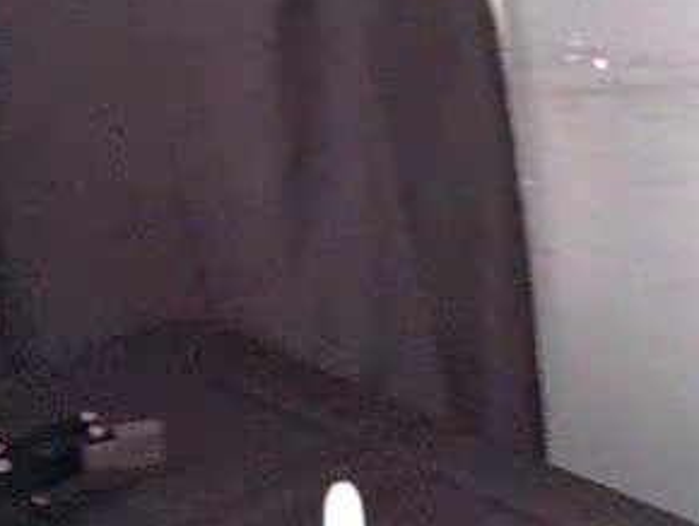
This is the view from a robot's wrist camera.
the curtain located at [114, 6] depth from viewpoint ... 0.73 meters
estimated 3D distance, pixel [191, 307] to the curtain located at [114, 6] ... 0.27 meters
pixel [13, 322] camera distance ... 0.76 meters
